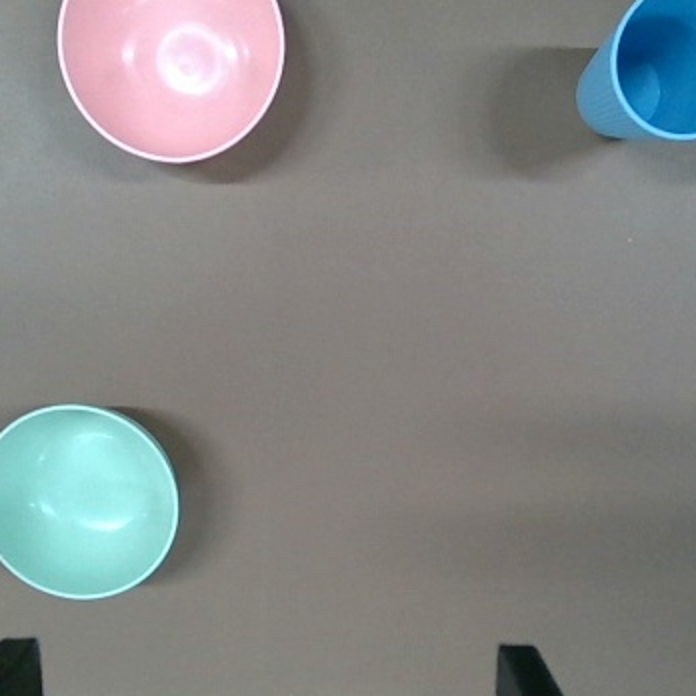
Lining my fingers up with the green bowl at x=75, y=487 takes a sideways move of 17.0 cm to the left.
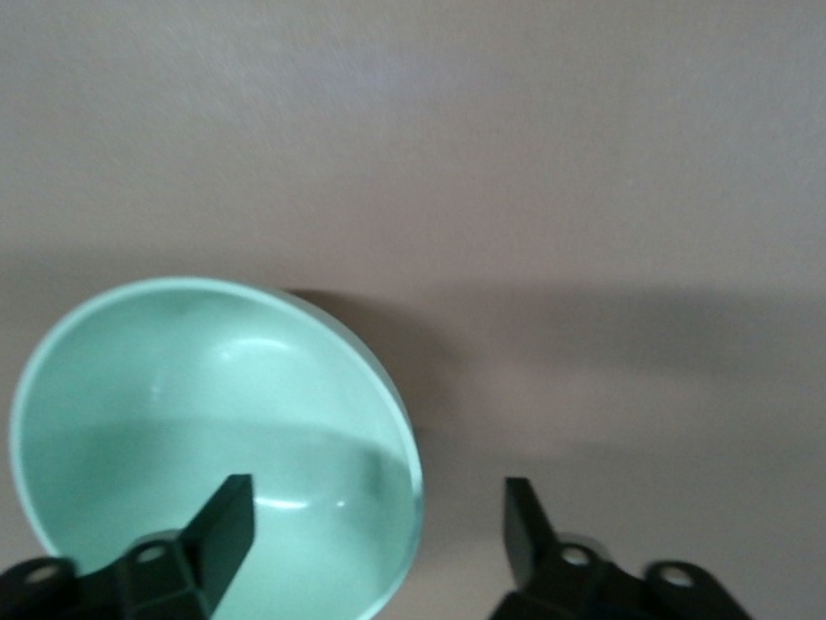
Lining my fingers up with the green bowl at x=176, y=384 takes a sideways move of 8.6 cm to the left.
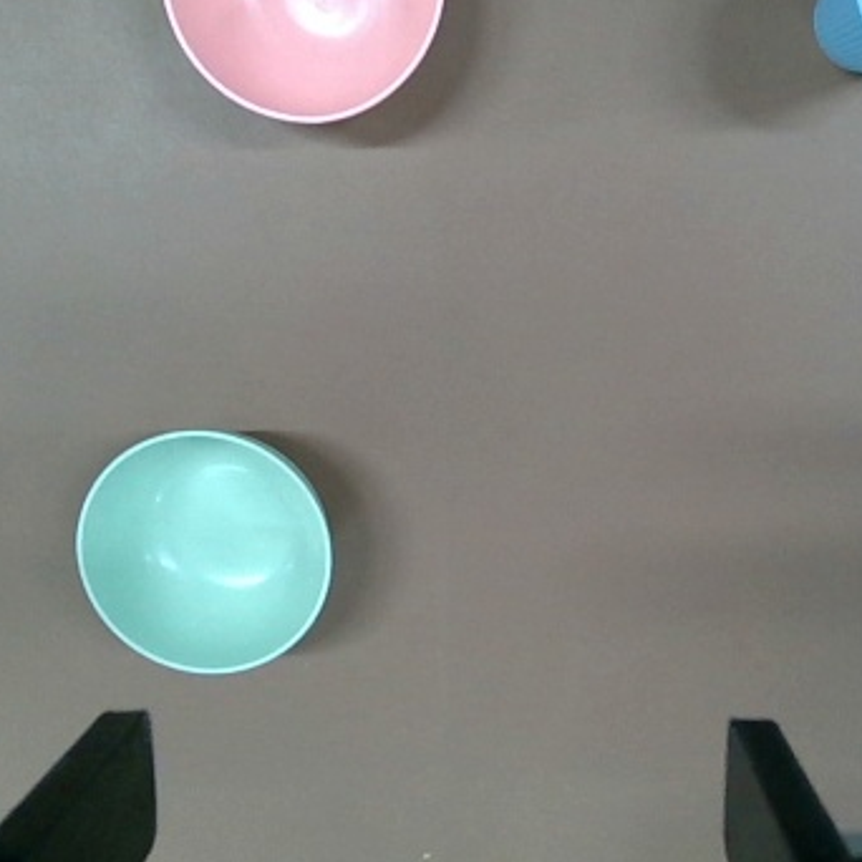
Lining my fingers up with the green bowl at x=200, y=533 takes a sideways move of 16.8 cm to the left.
